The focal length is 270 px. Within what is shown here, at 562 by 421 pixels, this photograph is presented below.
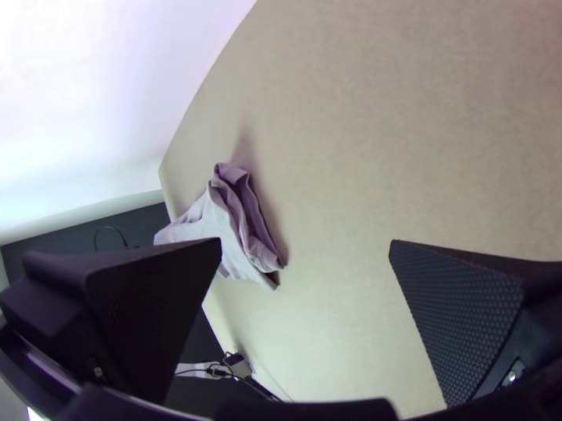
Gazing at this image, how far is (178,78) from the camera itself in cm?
40.1

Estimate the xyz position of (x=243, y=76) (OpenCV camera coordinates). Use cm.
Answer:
(-5.0, -16.9, 30.8)

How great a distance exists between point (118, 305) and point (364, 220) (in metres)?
0.20

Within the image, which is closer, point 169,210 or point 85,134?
point 85,134

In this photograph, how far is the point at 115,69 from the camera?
0.31 m

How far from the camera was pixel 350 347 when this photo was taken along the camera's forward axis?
29.2 centimetres

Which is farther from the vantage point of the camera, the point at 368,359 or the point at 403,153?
the point at 368,359

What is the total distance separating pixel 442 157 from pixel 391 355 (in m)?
0.21

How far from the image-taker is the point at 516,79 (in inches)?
3.67

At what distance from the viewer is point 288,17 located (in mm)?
217

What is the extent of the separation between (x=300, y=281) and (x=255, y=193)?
130 millimetres

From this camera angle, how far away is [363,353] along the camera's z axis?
276mm

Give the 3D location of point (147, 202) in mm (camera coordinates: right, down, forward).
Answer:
(-903, -33, 1651)

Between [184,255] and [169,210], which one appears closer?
[184,255]

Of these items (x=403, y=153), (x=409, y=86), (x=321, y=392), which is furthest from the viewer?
(x=321, y=392)

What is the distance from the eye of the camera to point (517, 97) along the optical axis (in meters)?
0.10

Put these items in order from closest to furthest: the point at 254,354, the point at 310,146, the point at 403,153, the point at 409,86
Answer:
the point at 409,86 → the point at 403,153 → the point at 310,146 → the point at 254,354

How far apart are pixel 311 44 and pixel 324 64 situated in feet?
0.09

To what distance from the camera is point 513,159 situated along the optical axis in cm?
11.1

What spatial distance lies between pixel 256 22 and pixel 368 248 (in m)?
0.28

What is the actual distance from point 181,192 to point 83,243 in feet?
4.62

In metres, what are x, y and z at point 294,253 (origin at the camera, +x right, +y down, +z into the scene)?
(0.016, 0.053, 0.325)

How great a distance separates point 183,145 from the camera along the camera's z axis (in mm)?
578
